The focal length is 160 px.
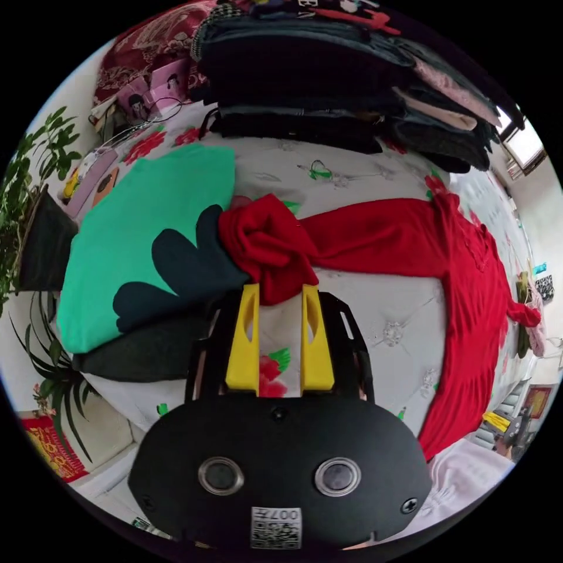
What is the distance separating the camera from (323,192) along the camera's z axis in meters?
0.200

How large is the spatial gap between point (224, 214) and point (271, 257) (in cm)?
5.3

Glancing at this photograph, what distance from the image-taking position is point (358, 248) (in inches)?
6.93

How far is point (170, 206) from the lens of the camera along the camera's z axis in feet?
0.427

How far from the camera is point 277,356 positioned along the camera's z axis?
163mm

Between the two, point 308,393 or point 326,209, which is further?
point 326,209

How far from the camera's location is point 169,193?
0.447 ft

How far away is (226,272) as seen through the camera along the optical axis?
0.378 feet

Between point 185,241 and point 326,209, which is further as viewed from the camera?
point 326,209

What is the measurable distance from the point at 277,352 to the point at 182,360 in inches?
3.65

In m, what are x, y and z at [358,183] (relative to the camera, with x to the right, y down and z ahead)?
(0.115, -0.158, 0.208)

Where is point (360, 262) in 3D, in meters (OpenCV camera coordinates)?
(0.089, -0.028, 0.176)

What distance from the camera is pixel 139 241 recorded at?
116 mm

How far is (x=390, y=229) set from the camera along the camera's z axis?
179 mm

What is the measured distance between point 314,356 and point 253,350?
29 mm

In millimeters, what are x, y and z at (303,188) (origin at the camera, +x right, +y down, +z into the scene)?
(27, -132, 199)

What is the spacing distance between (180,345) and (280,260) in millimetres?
111

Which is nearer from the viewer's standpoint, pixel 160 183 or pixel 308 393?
pixel 308 393

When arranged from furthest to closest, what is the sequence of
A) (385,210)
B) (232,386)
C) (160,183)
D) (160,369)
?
1. (385,210)
2. (160,183)
3. (160,369)
4. (232,386)

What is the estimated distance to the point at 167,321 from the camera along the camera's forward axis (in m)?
0.117

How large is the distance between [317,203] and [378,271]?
0.374 ft

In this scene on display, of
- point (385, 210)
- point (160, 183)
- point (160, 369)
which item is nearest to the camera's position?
point (160, 369)

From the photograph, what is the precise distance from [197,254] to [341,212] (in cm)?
16.8
